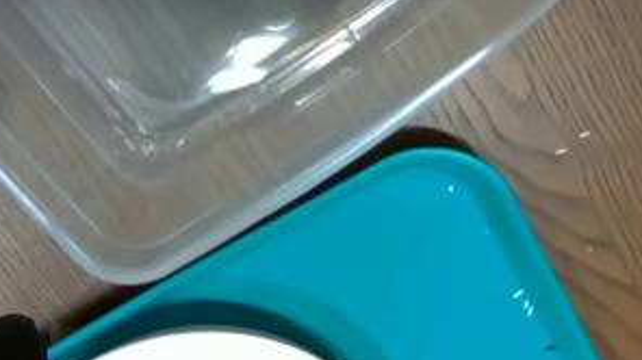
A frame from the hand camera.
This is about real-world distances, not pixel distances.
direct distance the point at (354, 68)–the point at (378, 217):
0.075m
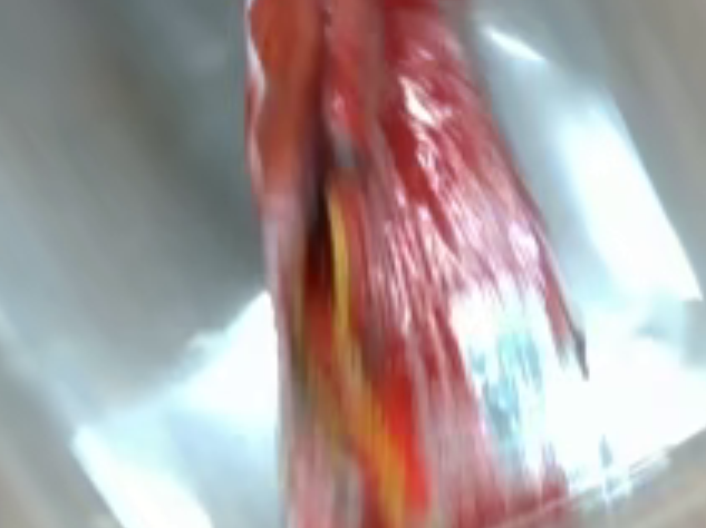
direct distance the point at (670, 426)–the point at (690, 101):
0.087m
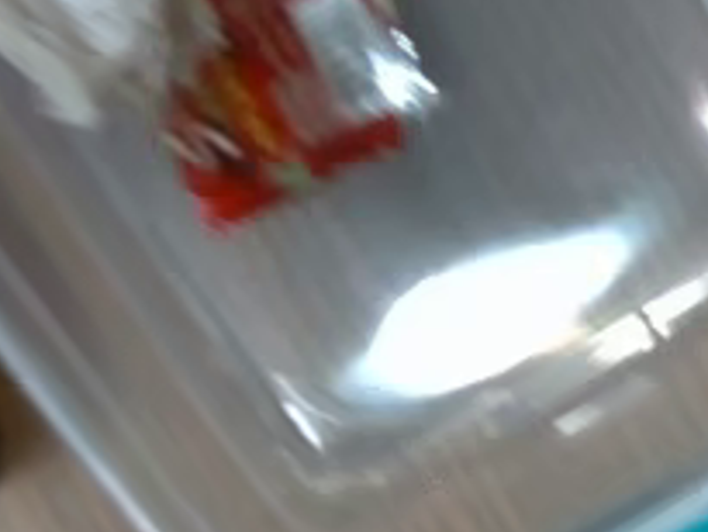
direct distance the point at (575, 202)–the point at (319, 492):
0.112m
